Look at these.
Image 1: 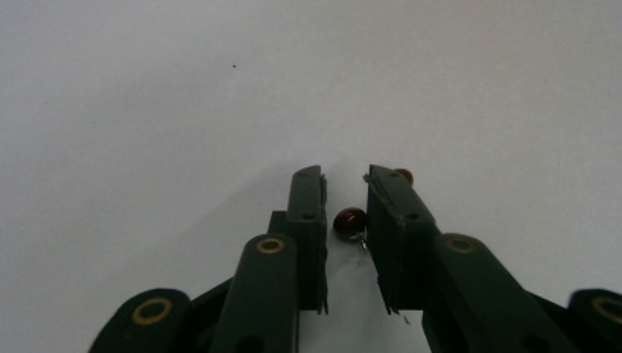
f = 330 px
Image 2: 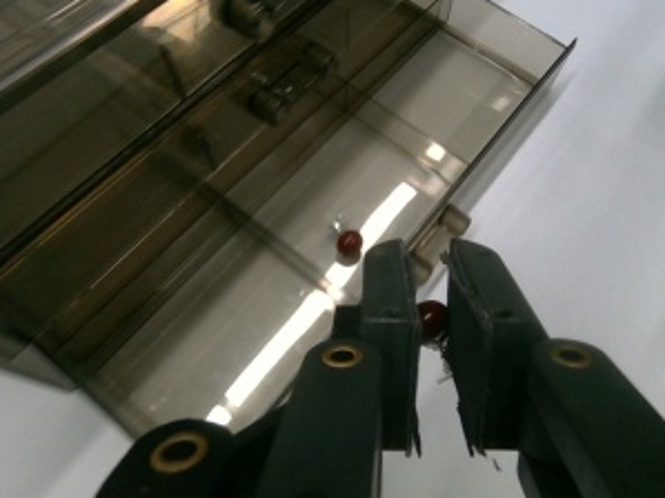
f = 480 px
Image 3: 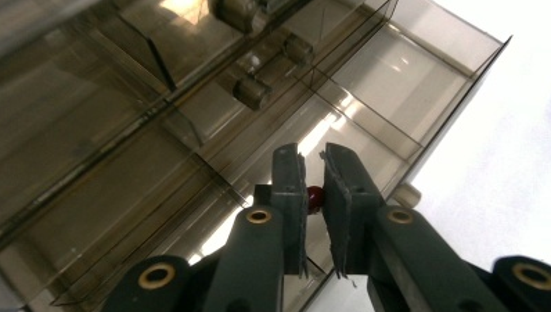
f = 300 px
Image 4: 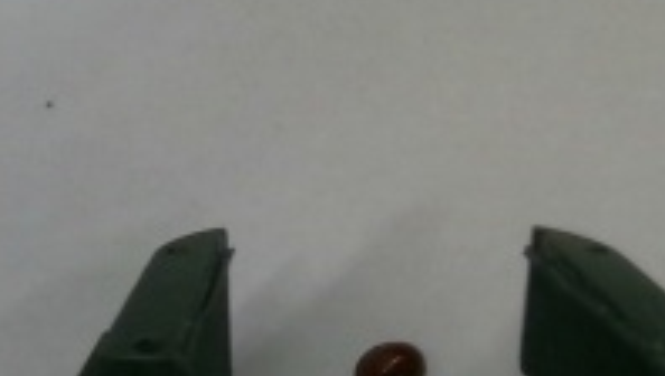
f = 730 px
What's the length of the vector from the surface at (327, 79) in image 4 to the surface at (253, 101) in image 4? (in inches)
Straight line: 0.6 inches.
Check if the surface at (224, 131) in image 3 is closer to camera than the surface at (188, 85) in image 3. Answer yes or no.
No.
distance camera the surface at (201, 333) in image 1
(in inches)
That's 2.4 inches.
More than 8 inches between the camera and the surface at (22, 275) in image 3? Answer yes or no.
No.
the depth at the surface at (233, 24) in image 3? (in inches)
The surface at (233, 24) in image 3 sits about 3.0 inches away.
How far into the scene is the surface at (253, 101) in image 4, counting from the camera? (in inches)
Maybe 5.6 inches.
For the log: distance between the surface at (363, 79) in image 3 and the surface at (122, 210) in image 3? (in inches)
My estimate is 5.4 inches.
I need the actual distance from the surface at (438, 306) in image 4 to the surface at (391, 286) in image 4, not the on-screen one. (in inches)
Around 0.4 inches.
